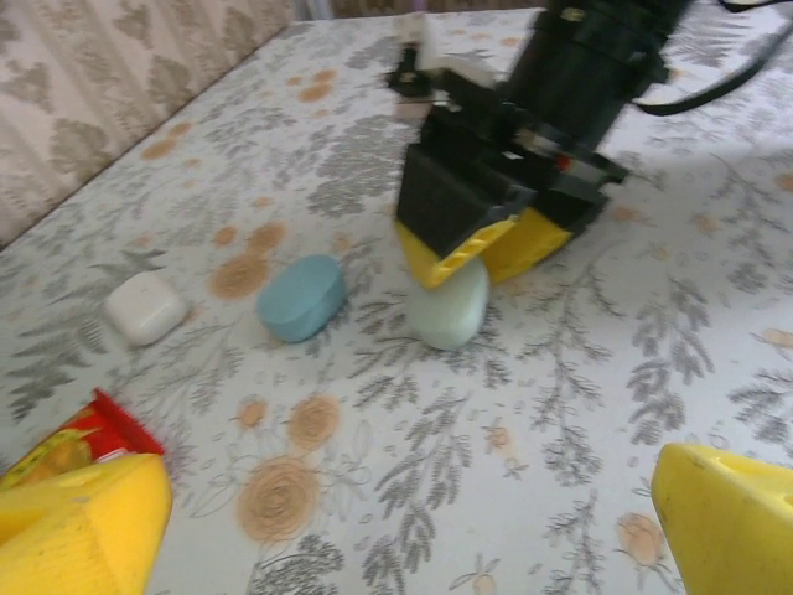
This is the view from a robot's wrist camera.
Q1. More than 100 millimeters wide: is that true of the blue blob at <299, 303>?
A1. No.

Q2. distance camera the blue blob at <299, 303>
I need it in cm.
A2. 28.5 centimeters.

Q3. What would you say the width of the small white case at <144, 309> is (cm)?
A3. 4.2 centimeters.

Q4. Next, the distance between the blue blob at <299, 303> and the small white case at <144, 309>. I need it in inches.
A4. 4.5 inches.

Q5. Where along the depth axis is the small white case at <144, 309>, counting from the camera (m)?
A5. 0.318 meters.

